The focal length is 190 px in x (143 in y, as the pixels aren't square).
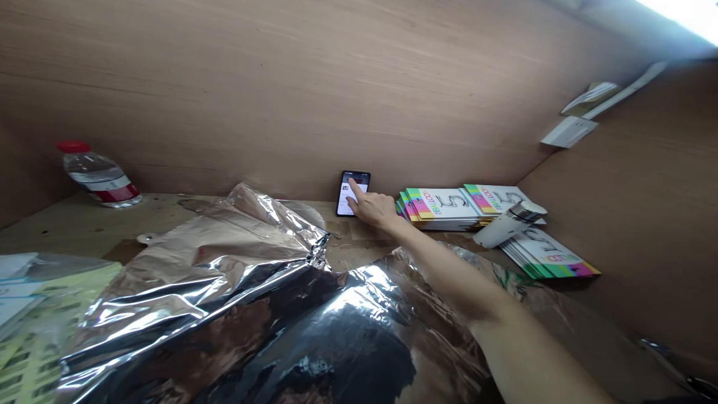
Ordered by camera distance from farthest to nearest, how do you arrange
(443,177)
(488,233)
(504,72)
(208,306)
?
(443,177)
(488,233)
(504,72)
(208,306)

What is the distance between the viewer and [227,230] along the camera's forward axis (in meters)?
0.420

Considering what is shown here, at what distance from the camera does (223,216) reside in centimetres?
45.1

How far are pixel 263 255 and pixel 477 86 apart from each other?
0.612m

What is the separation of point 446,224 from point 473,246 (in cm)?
11.5

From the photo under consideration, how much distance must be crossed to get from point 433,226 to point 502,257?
216 mm

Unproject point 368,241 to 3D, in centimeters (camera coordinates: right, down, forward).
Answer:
(2.5, 12.9, 48.2)

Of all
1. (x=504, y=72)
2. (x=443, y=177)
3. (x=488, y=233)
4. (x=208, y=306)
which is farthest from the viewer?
(x=443, y=177)

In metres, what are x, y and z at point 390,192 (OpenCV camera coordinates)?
(0.097, -0.041, 0.581)

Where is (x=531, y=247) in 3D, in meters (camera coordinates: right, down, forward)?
(0.449, 0.158, 0.494)

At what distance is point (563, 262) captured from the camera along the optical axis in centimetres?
46.0

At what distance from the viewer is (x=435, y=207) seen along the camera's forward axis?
0.518 metres

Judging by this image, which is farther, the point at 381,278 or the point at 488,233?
the point at 488,233

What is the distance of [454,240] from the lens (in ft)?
1.798

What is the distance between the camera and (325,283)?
359 mm

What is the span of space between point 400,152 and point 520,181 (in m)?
0.473

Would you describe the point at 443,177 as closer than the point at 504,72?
No

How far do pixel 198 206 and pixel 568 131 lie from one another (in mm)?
935

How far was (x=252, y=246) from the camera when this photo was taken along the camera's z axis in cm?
39.8

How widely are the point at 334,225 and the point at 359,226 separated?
66 millimetres

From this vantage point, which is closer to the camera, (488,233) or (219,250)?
(219,250)

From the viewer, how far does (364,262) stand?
1.388ft

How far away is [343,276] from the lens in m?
0.380
